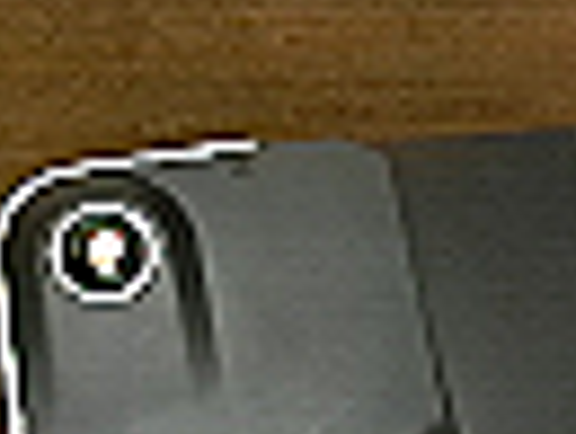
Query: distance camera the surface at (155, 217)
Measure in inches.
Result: Looks like 18.5 in.
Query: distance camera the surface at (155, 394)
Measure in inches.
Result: Looks like 17.7 in.
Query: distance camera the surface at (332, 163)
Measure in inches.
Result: Looks like 20.0 in.
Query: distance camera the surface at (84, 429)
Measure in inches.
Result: Looks like 17.3 in.
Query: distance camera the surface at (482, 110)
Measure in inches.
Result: Looks like 25.0 in.
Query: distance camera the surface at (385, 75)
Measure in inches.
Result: Looks like 26.0 in.
